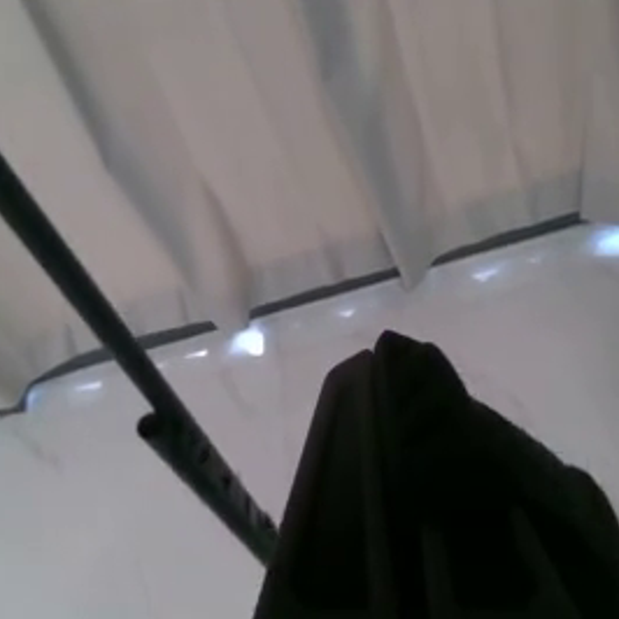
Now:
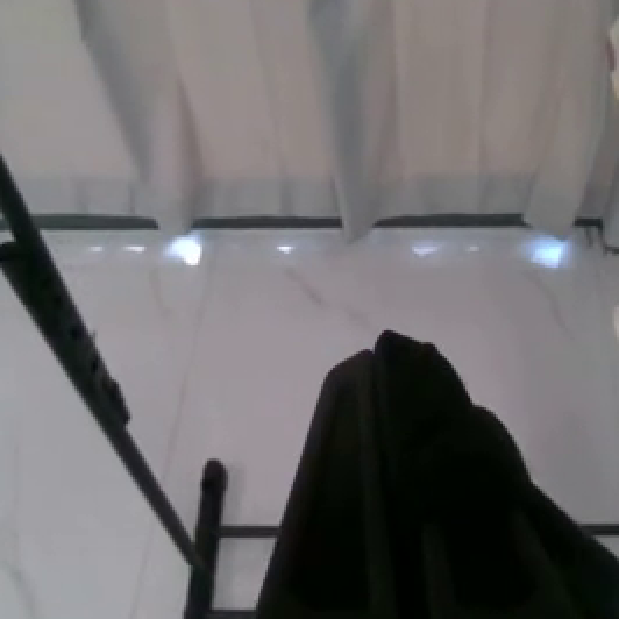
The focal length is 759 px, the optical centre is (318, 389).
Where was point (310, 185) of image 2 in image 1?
[356, 243]
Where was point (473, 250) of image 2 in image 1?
[537, 260]
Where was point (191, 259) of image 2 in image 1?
[256, 349]
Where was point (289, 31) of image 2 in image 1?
[303, 103]
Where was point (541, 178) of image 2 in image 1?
[588, 170]
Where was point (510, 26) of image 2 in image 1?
[521, 33]
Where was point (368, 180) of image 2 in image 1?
[414, 222]
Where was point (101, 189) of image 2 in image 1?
[151, 306]
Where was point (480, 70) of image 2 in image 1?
[500, 84]
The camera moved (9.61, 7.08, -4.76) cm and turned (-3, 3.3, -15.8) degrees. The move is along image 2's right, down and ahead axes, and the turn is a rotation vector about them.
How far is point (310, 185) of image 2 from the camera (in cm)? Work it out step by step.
In image 1: (356, 243)
Lens distortion: small
Without the rotation = (356, 243) rotated by (3, -3.3, 15.8) degrees = (357, 212)
Shift in x = 357 - 310 = 47 px
Pixels from centre = 357 - 318 = 39 px
Depth = (focal length * move right - pixels from centre * move ahead) / shift = (759 * 9.61 - 39 * (-4.76)) / 47 = (7293.99 - (-185.64)) / 47 = 7479.63 / 47 = 159.1 cm
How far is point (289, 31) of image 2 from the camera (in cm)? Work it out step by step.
In image 1: (303, 103)
Lens distortion: small
Without the rotation = (303, 103) rotated by (3, -3.3, 15.8) degrees = (345, 58)
Shift in x = 345 - 289 = 56 px
Pixels from centre = 345 - 318 = 27 px
Depth = (focal length * move right - pixels from centre * move ahead) / shift = (759 * 9.61 - 27 * (-4.76)) / 56 = (7293.99 - (-128.52)) / 56 = 7422.51 / 56 = 132.5 cm
